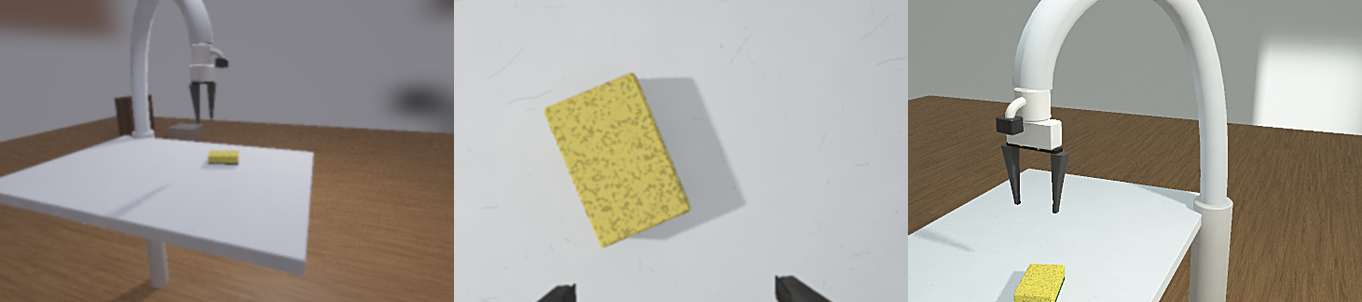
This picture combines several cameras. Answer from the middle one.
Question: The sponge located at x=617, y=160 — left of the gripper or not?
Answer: Yep

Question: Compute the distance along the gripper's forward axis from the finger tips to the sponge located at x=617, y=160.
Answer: Estimated 4.0in.

